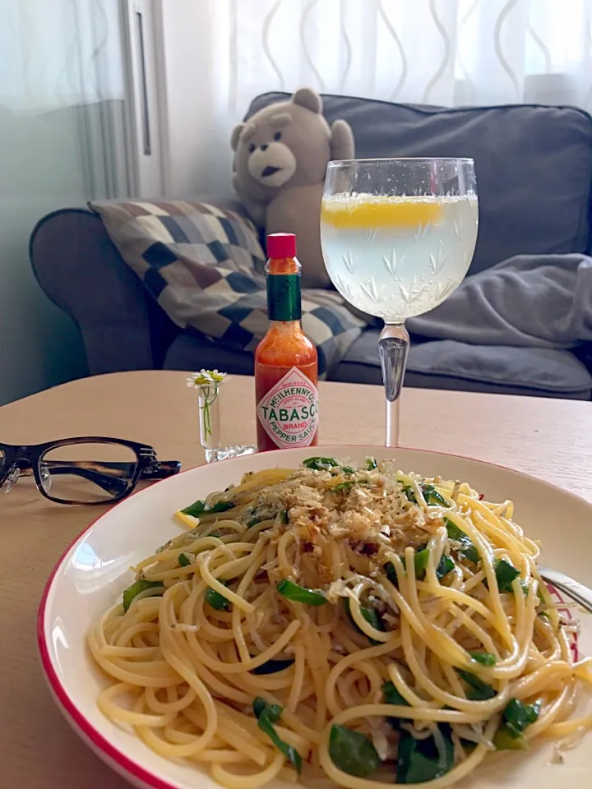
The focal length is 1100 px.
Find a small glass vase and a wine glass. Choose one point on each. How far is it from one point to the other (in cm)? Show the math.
Small glass vase: at (215, 427), depth ≈ 71.6 cm
Wine glass: at (397, 245), depth ≈ 67.1 cm
Difference in the image plane ≈ 16.0 cm
Depth difference = 71.6 − 67.1 = 4.5 cm
Straight-line distance = √(difference in the image plane² + depth difference²) = √(16.0² + 4.5²) = 16.6 cm
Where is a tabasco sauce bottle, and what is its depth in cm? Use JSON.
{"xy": [284, 357], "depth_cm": 66.4}
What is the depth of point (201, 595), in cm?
51.9
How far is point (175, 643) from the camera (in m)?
0.504
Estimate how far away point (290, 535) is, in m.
0.517
